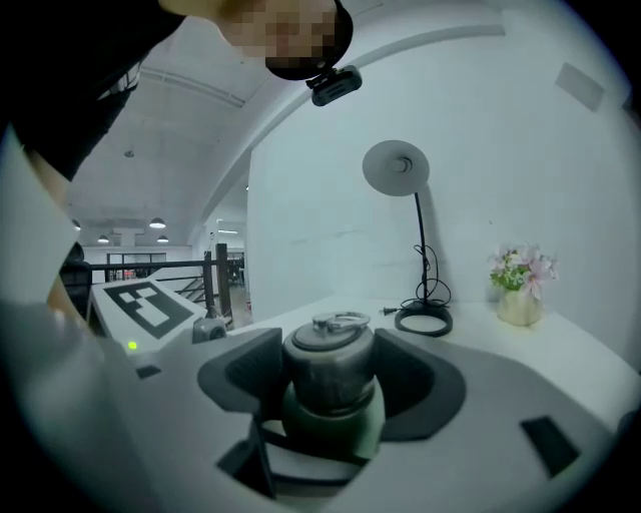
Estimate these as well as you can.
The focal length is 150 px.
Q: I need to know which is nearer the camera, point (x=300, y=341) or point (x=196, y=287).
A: point (x=300, y=341)
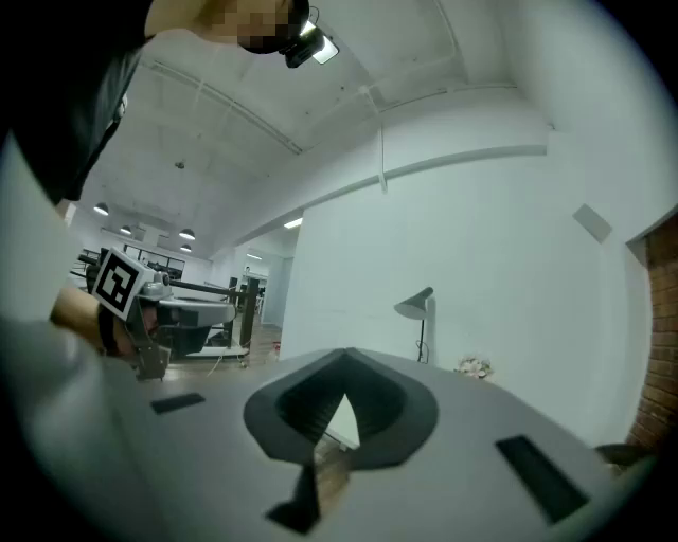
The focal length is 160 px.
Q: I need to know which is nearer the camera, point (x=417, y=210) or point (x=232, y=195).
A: point (x=417, y=210)
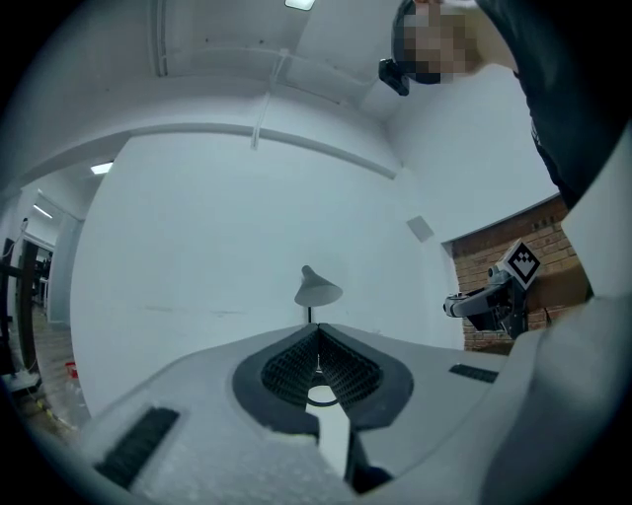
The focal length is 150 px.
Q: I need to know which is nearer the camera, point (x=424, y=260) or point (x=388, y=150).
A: point (x=424, y=260)
